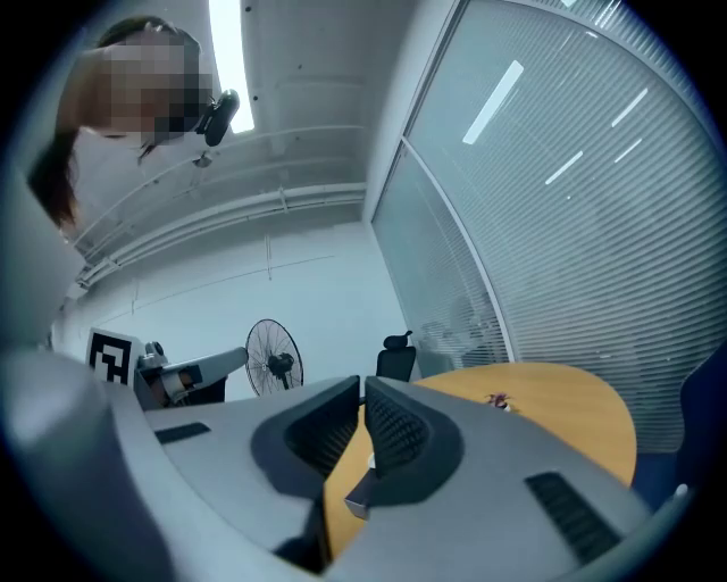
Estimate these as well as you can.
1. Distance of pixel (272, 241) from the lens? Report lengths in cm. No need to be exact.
207 cm
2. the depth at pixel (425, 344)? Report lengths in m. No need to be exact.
1.50 m
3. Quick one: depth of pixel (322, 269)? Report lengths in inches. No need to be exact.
81 in
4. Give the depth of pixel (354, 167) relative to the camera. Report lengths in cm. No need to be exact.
212 cm
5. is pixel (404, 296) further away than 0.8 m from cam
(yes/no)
Yes
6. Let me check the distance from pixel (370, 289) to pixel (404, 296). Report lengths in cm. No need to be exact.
48 cm
